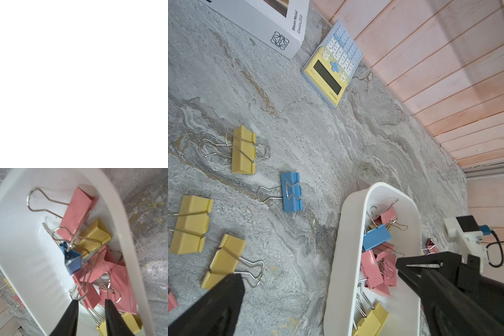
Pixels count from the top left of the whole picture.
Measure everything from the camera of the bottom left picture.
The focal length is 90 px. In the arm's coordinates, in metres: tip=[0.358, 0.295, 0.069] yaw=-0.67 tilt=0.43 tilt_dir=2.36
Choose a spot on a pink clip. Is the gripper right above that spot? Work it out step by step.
Pink clip: at (101, 262)
Going straight down, the gripper lands at: (106, 276)
Gap right in the picture ≈ -0.002 m
Gap up in the picture ≈ 0.030 m
Picture right, in the arm's axes = (cos(yaw), sin(yaw)) = (cos(-0.67), sin(-0.67)) = (0.784, -0.621)
Picture up, in the arm's axes = (-sin(yaw), cos(yaw)) = (0.621, 0.784)
Move = gap right × picture right + gap up × picture up = -0.002 × (0.784, -0.621) + 0.030 × (0.621, 0.784) = (0.017, 0.025) m
Target = tip + move = (0.358, 0.295) + (0.017, 0.025) = (0.375, 0.320) m
Length of the move = √(0.017² + 0.025²) = 0.030 m
Lined up (within 0.02 m)? 0.030 ≥ 0.02, so no
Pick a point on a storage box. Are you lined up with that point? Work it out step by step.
Storage box: at (14, 233)
Going straight down, the gripper lands at: (106, 276)
Gap right in the picture ≈ -0.112 m
Gap up in the picture ≈ 0.055 m
Picture right, in the arm's axes = (cos(yaw), sin(yaw)) = (cos(-0.67), sin(-0.67)) = (0.784, -0.621)
Picture up, in the arm's axes = (-sin(yaw), cos(yaw)) = (0.621, 0.784)
Move = gap right × picture right + gap up × picture up = -0.112 × (0.784, -0.621) + 0.055 × (0.621, 0.784) = (-0.054, 0.113) m
Target = tip + move = (0.358, 0.295) + (-0.054, 0.113) = (0.304, 0.408) m
Length of the move = √((-0.054)² + 0.113²) = 0.125 m
Lined up (within 0.02 m)? 0.125 ≥ 0.02, so no
